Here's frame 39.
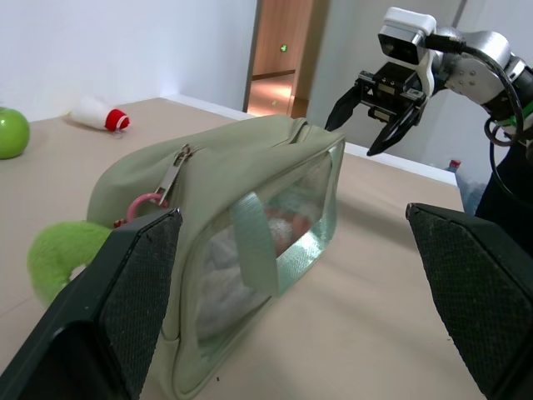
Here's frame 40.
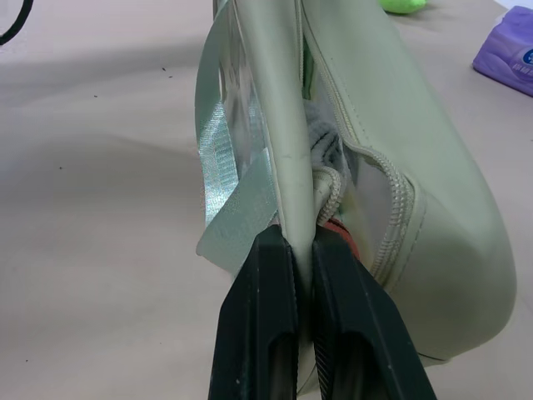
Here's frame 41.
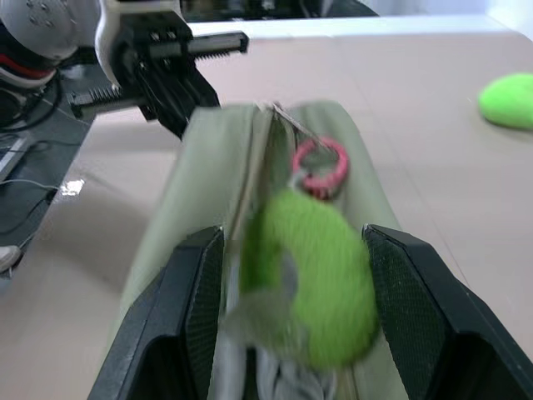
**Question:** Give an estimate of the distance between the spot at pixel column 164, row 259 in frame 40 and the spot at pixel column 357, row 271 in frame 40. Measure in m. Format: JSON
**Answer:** {"answer_m": 0.186}

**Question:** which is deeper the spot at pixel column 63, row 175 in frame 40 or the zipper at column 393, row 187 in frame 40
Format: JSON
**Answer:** {"answer": "spot at pixel column 63, row 175 in frame 40"}

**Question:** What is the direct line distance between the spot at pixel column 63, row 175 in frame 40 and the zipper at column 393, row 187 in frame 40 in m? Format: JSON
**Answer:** {"answer_m": 0.268}

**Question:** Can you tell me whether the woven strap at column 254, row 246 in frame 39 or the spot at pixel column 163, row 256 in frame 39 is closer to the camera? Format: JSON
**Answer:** {"answer": "spot at pixel column 163, row 256 in frame 39"}

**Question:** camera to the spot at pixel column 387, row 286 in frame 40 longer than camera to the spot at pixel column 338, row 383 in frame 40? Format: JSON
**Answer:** {"answer": true}

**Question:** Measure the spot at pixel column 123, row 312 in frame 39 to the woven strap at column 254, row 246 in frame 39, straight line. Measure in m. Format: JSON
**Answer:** {"answer_m": 0.152}

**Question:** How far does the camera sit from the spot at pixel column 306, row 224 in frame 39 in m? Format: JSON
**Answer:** {"answer_m": 0.309}

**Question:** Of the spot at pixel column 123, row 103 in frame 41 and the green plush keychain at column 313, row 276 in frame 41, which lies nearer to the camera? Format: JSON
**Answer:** {"answer": "green plush keychain at column 313, row 276 in frame 41"}

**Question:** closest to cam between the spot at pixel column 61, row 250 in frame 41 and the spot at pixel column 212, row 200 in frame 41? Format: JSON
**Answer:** {"answer": "spot at pixel column 212, row 200 in frame 41"}

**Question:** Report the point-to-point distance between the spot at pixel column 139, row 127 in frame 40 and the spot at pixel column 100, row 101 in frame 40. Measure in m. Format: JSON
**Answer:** {"answer_m": 0.057}

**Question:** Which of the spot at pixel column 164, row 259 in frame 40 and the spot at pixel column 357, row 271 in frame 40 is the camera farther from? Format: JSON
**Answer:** {"answer": "spot at pixel column 164, row 259 in frame 40"}

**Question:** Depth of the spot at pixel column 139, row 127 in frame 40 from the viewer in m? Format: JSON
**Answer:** {"answer_m": 0.307}

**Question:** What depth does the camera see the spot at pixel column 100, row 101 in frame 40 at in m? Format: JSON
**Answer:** {"answer_m": 0.325}

